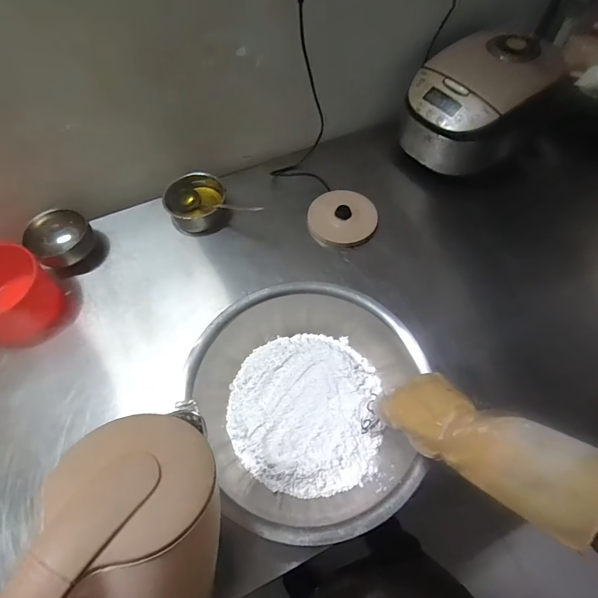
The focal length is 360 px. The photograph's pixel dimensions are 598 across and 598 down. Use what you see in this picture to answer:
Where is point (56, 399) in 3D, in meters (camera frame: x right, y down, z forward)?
(-0.432, 0.178, 0.635)

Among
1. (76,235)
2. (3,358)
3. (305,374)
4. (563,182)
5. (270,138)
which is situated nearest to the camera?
(305,374)

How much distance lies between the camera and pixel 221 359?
2.216 ft

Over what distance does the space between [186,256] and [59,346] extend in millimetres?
302

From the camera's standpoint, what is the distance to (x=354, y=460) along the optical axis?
1.797 feet

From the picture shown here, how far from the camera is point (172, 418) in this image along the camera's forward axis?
1.175 ft

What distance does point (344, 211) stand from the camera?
0.811 metres

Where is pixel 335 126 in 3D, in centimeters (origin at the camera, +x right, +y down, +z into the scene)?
(8.8, -42.1, 87.2)

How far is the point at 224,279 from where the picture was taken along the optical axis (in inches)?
29.25

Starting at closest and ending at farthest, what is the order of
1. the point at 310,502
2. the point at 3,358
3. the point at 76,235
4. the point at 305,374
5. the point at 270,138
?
1. the point at 310,502
2. the point at 305,374
3. the point at 3,358
4. the point at 76,235
5. the point at 270,138

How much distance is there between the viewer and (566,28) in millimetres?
984

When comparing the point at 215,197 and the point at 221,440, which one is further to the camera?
the point at 215,197

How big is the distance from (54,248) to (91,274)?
3.52 inches

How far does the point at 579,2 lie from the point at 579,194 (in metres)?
0.559

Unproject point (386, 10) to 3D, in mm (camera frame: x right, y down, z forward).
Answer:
(179, -596, 735)

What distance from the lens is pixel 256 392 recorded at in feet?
1.959

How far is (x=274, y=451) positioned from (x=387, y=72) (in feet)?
2.864

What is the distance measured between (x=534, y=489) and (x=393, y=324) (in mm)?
282

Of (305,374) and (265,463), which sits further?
(305,374)

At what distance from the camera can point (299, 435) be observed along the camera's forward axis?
55.9cm

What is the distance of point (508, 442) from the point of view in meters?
0.356
